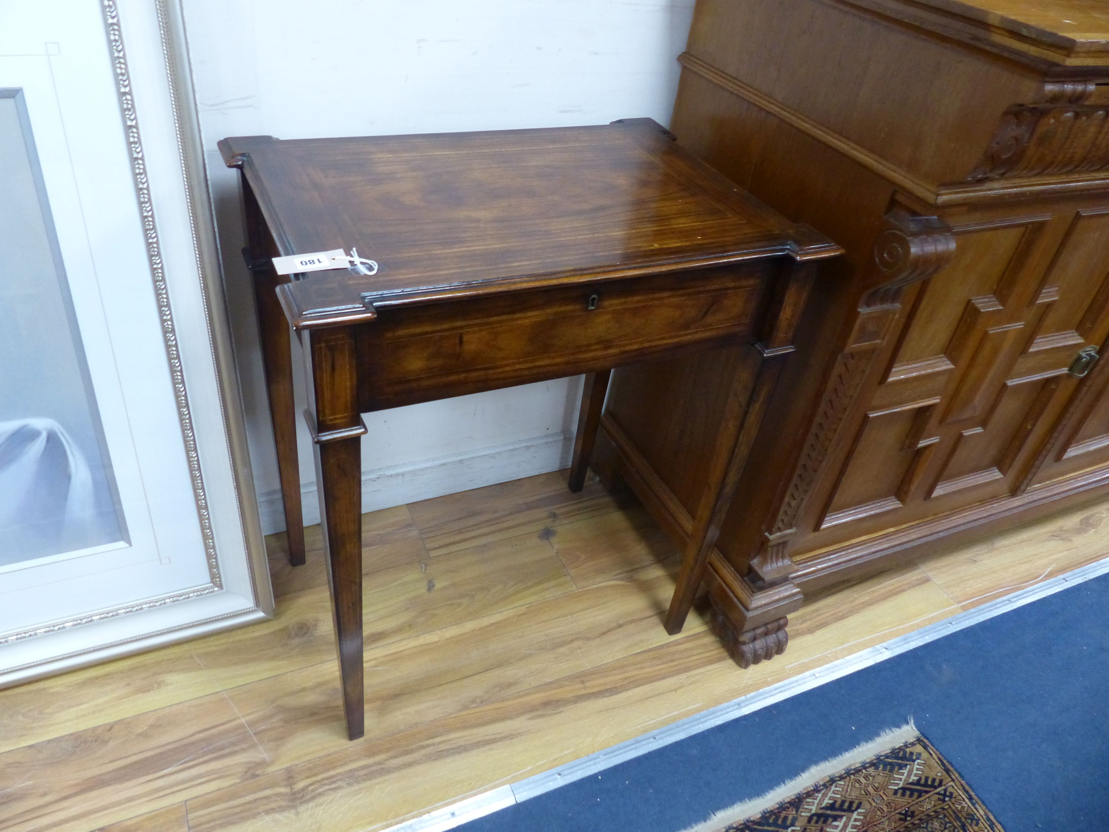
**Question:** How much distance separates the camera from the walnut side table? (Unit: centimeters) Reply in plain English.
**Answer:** Close to 116 centimeters.

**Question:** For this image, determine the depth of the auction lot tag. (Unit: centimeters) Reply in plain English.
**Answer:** The depth is 113 centimeters.

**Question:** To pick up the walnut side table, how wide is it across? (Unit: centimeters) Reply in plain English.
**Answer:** I'd put it at 59 centimeters.

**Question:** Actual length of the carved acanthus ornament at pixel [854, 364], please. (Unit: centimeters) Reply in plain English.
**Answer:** Roughly 48 centimeters at its longest.

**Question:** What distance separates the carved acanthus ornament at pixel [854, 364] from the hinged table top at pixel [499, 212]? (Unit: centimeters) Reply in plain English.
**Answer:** Looks like 48 centimeters.

